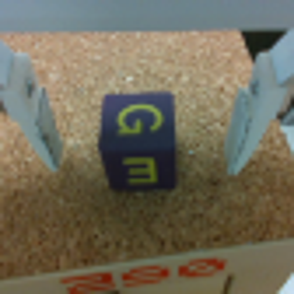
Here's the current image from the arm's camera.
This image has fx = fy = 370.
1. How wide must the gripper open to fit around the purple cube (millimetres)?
33
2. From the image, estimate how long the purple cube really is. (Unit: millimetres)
46
